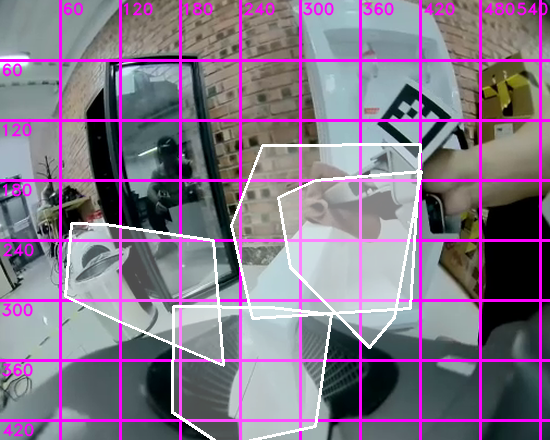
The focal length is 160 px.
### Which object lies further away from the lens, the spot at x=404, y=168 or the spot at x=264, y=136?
spot at x=264, y=136

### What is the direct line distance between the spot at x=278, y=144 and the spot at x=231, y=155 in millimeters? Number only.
230

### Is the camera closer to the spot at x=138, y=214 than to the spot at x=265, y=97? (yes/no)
yes

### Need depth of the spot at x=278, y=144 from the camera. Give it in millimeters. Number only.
684

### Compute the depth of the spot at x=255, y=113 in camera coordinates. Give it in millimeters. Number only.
661

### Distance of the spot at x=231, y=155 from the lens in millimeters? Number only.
748

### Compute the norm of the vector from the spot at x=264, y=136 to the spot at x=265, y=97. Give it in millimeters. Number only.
174

